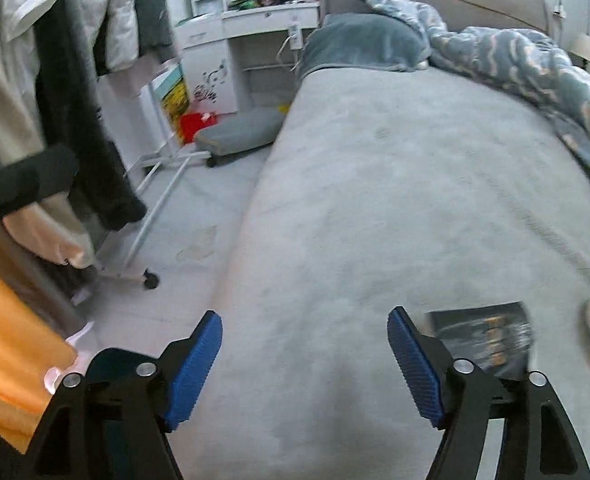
How much distance separates the camera from the point at (387, 434)?
[1] 114 mm [2] 26 mm [3] 54 mm [4] 239 mm
[1] 114 mm
Is it the point at (226, 152) or the point at (289, 157) that's closer to the camera?
[1] the point at (226, 152) [2] the point at (289, 157)
[2] the point at (289, 157)
What is the distance between the camera and the point at (228, 120)?
[1] 1932 mm [2] 892 mm [3] 1313 mm
[3] 1313 mm
In three-dimensional space, how far apart are the point at (476, 153) and the point at (289, 157)?
[1] 422 mm [2] 249 mm
[2] 249 mm
Report the depth value at the point at (476, 153).
[1] 457 mm [2] 1070 mm [3] 699 mm [4] 299 mm
[4] 299 mm
What's the range from the camera to the point at (279, 53)?
[1] 706 mm [2] 1329 mm [3] 375 mm [4] 2499 mm
[2] 1329 mm
